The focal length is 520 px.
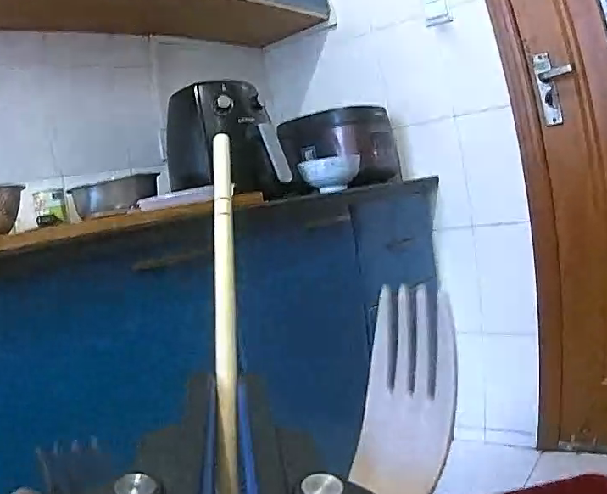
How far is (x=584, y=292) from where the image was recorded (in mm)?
1200

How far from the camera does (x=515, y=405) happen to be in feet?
4.502

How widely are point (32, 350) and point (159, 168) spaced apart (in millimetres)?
857

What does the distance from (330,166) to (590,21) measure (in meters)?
0.773

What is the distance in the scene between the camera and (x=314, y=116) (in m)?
1.318

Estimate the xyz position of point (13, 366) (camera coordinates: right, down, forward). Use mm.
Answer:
(-354, 149, 558)

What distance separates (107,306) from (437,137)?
1.049 meters

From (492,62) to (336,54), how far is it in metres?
0.502

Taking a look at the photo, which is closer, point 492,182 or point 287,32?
point 492,182

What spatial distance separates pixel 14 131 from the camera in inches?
41.02

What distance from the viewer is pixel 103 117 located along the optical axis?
122.9 cm

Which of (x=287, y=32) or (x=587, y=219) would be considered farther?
(x=287, y=32)

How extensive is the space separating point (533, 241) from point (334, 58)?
810 mm

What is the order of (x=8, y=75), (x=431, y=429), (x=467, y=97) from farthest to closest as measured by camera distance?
(x=467, y=97), (x=8, y=75), (x=431, y=429)

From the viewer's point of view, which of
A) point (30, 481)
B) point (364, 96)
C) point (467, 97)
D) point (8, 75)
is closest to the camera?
point (30, 481)

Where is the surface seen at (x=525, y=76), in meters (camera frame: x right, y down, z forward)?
(0.582, -0.429, 1.204)

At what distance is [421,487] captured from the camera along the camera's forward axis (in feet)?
0.325

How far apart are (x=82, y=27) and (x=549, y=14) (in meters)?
1.194

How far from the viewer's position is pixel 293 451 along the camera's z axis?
92 millimetres

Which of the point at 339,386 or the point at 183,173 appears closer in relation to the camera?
the point at 339,386

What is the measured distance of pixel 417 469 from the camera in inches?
3.98

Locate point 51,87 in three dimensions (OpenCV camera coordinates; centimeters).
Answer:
(-60.2, -39.4, 111.8)

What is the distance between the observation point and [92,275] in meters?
0.657
